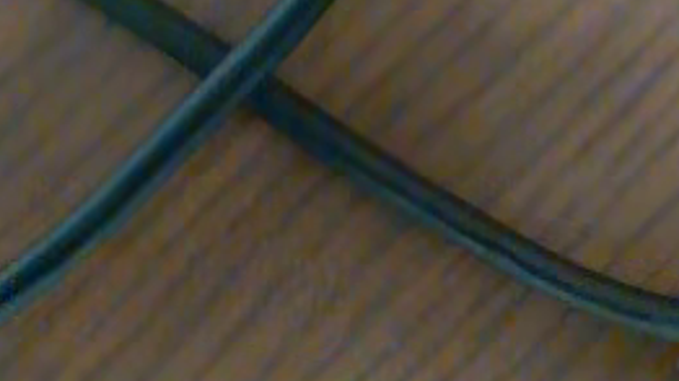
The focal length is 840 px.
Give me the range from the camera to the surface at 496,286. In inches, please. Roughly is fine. 4 inches.
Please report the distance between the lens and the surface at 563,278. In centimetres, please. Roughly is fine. Somewhere near 10 centimetres.
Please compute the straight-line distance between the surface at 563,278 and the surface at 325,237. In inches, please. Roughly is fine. Roughly 1 inch.
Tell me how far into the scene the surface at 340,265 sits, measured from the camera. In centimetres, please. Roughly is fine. Depth: 10 centimetres.
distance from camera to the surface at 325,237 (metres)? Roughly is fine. Roughly 0.10 metres.
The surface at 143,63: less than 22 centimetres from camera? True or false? true
